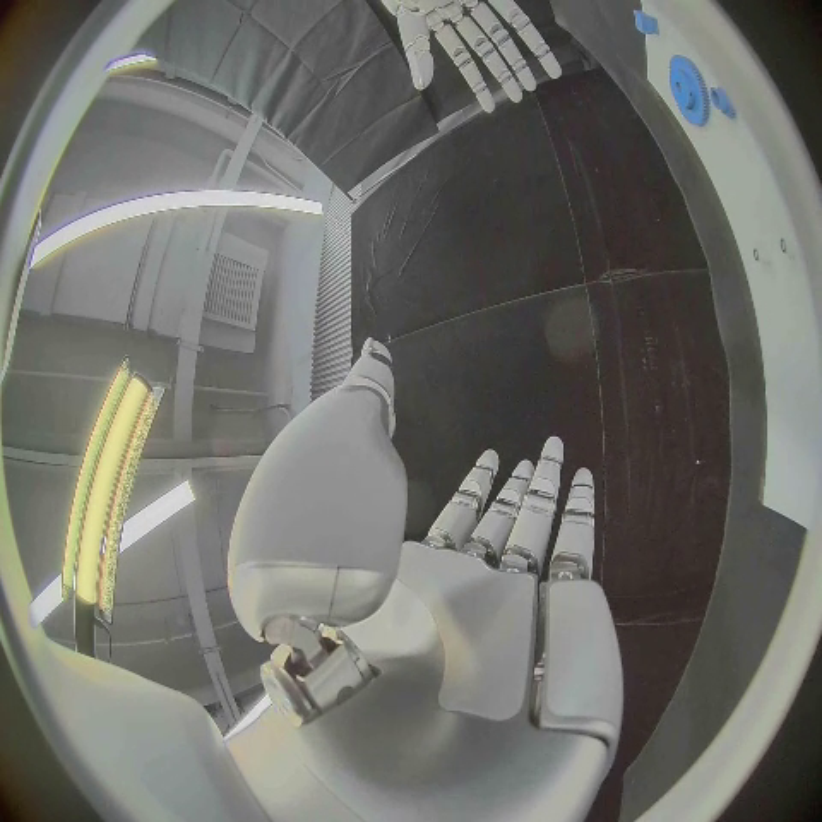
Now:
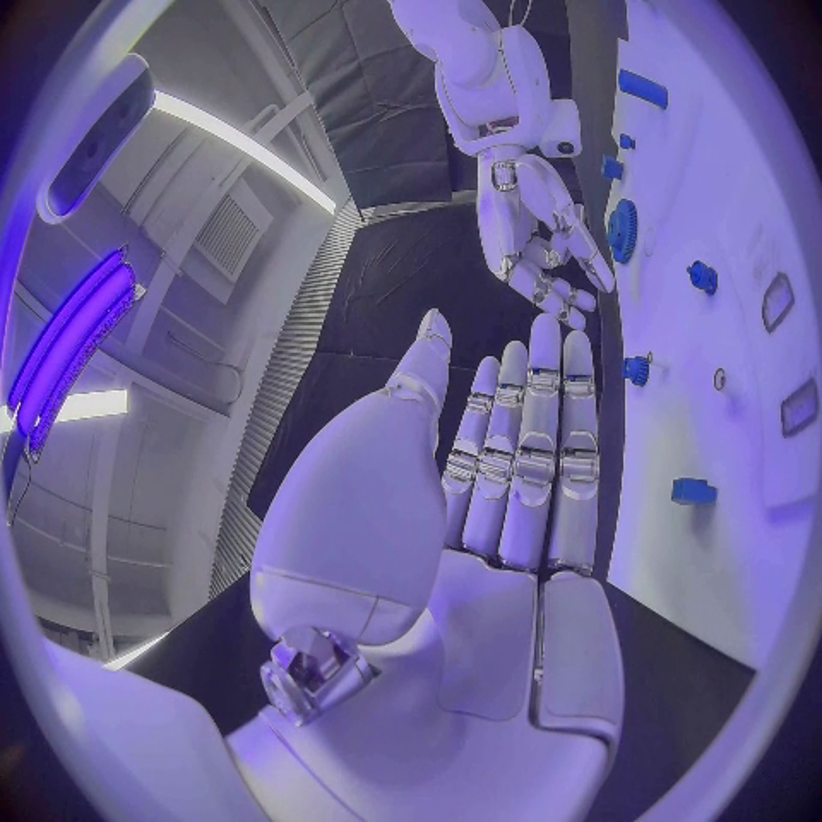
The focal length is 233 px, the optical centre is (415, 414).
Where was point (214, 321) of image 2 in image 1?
[248, 373]
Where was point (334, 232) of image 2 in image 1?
[330, 229]
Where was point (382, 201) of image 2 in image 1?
[367, 171]
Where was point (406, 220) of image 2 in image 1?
[399, 176]
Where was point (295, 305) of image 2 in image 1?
[318, 319]
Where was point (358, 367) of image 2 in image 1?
[402, 348]
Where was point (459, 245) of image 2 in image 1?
[465, 172]
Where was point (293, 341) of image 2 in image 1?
[328, 354]
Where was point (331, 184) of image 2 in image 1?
[309, 186]
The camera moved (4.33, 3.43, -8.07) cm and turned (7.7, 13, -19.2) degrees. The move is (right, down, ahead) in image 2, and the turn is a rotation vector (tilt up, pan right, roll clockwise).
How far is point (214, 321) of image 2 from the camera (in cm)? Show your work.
Match in image 1: (248, 373)
Lens distortion: too large to triangulate
Depth ≈ 156.8 cm
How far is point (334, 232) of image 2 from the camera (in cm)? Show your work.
Match in image 1: (330, 229)
Lens distortion: too large to triangulate
Depth ≈ 163.5 cm
